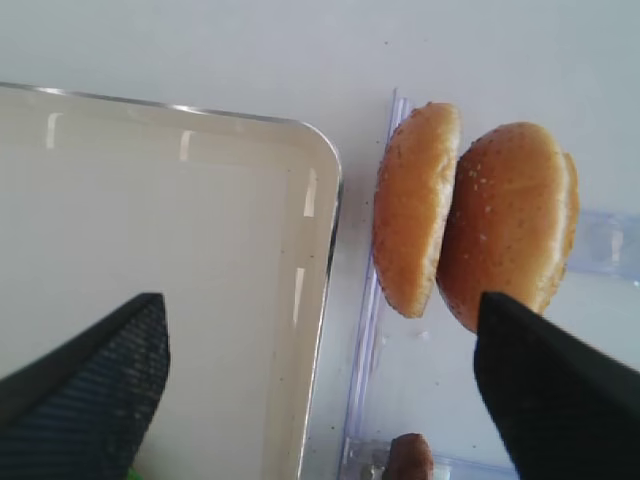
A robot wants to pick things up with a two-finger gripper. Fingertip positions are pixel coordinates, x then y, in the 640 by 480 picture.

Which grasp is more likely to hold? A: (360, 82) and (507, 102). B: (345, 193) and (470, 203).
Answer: B

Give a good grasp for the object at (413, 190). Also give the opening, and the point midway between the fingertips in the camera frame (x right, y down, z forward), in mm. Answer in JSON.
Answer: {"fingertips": [[347, 199], [462, 219]], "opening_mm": 48, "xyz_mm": [34, -6, 202]}

